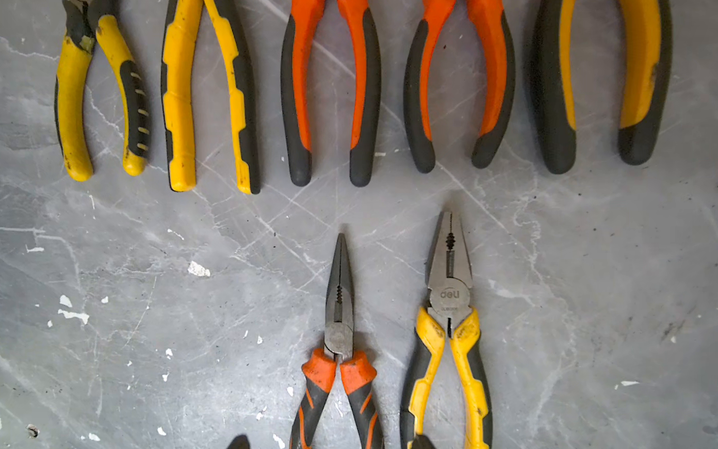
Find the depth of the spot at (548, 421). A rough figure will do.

Maybe 8 in.

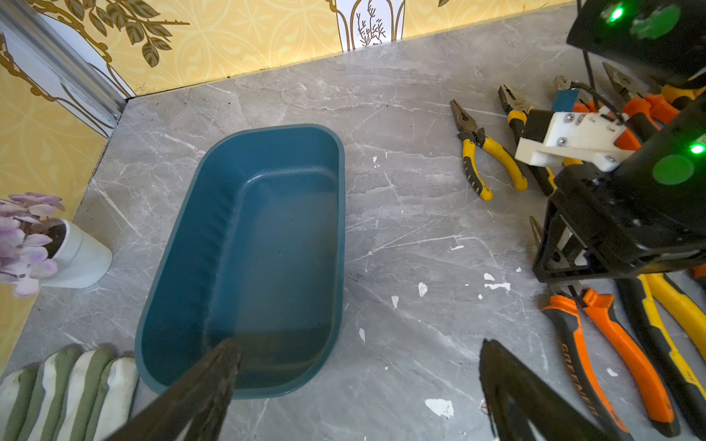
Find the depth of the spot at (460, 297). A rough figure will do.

Maybe 9 in.

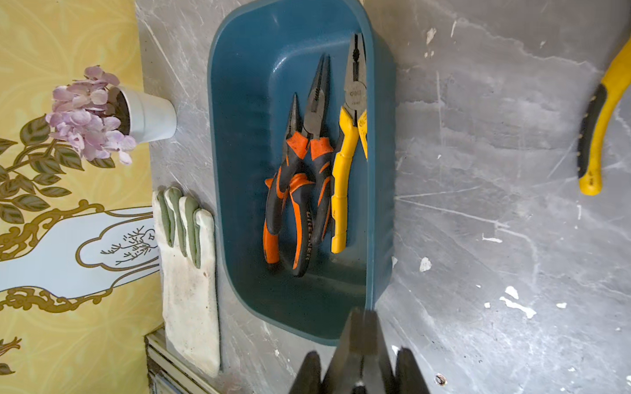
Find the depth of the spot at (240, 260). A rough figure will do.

Maybe 12 in.

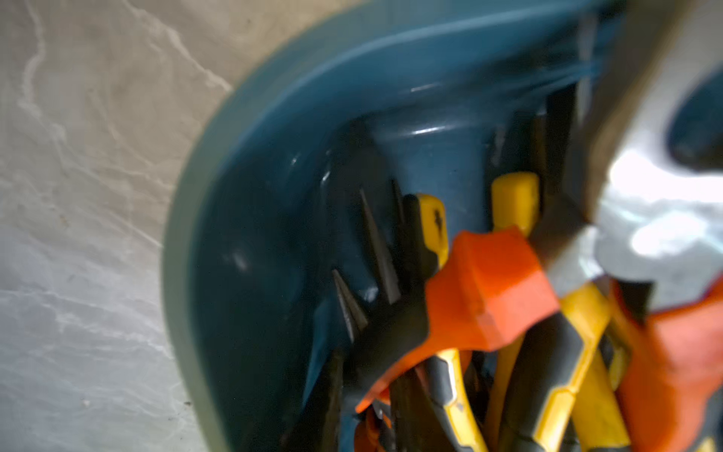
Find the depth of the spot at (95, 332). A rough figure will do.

Maybe 5 in.

